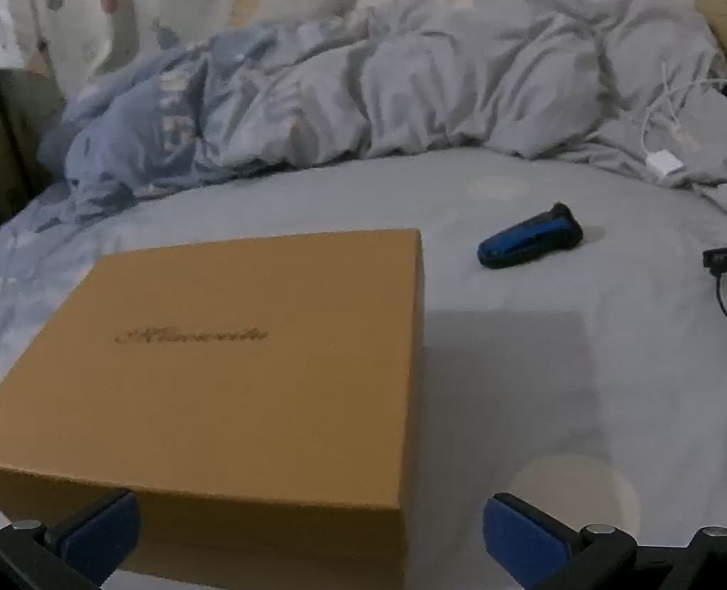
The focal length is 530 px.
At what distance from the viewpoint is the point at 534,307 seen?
1.723ft

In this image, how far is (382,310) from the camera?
338 mm

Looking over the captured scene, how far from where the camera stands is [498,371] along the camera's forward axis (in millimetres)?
451

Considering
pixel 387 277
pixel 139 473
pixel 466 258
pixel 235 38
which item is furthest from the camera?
pixel 235 38

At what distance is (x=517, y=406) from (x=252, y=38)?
1.275 metres

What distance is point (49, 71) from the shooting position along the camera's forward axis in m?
1.460

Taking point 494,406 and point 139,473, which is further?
point 494,406

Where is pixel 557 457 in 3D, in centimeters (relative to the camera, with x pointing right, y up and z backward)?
(14.5, -11.5, -36.0)

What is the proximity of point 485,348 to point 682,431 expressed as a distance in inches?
7.71

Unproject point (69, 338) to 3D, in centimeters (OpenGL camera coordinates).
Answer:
(-21.9, -2.7, -35.4)

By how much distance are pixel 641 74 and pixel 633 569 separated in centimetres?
114.7

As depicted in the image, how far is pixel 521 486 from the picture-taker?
344mm

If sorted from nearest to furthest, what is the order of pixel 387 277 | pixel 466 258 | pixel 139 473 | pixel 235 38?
1. pixel 139 473
2. pixel 387 277
3. pixel 466 258
4. pixel 235 38

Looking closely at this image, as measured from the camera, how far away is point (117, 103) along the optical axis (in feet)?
3.415

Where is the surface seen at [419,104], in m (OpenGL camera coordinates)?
(0.114, 0.375, -0.992)

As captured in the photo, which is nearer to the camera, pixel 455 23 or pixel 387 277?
pixel 387 277

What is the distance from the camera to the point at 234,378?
29.8 cm

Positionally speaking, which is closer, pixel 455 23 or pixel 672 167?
pixel 672 167

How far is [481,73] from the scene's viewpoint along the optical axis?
974 millimetres

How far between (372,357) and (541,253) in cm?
38.9

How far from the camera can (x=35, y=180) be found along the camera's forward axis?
60.08 inches

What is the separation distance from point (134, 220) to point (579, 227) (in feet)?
2.514

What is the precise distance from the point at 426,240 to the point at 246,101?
58.2 cm
